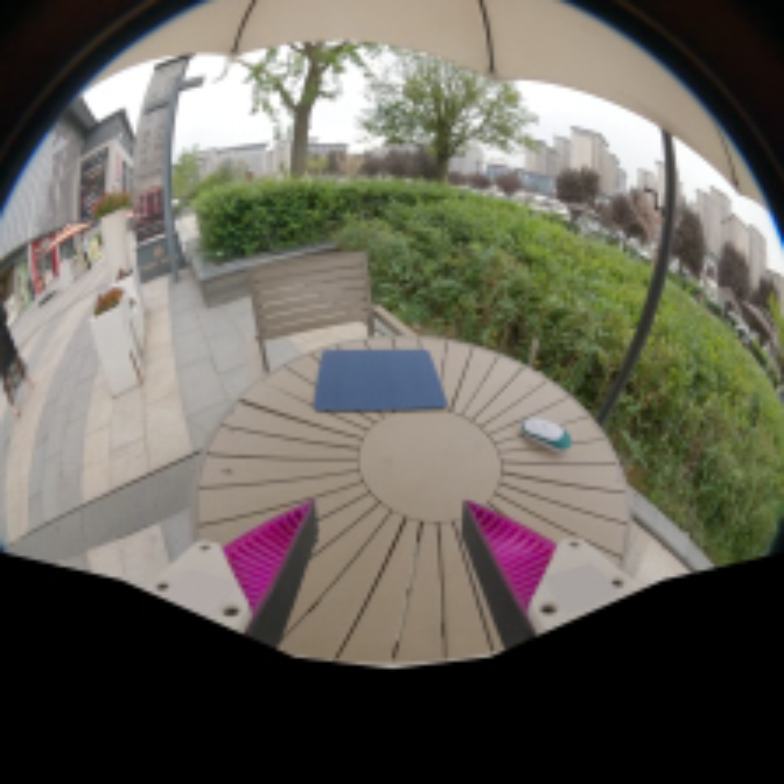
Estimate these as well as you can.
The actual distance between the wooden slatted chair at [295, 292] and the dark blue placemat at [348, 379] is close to 0.606 meters.
